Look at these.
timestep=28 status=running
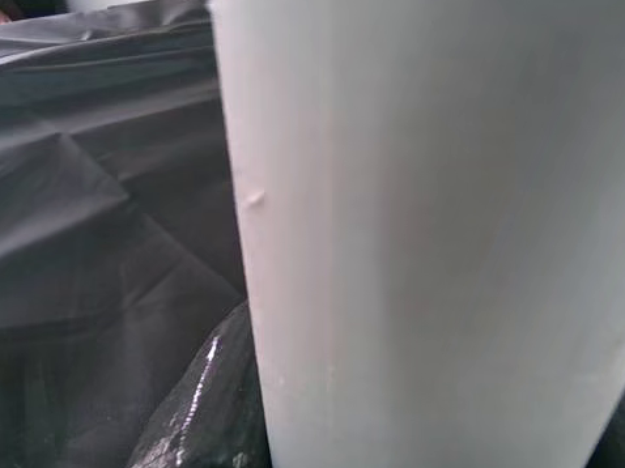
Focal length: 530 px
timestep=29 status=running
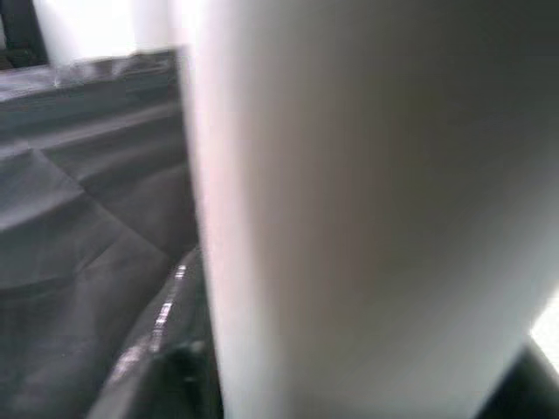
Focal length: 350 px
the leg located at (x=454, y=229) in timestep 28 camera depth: 1.9 inches.
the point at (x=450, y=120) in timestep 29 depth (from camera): 1.8 inches.
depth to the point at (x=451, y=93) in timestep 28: 1.7 inches.
